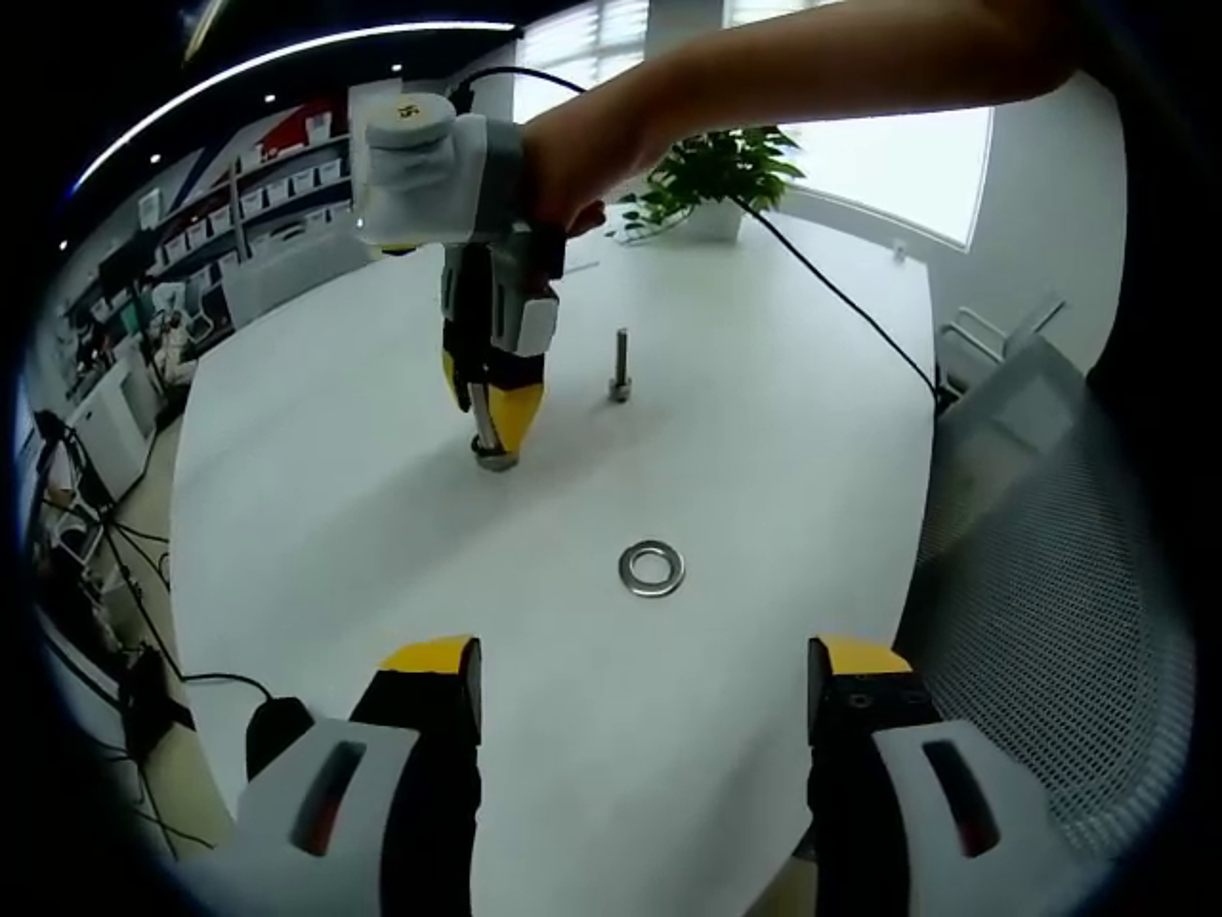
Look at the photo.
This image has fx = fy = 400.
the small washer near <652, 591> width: 3.6 cm
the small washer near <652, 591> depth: 20.8 cm
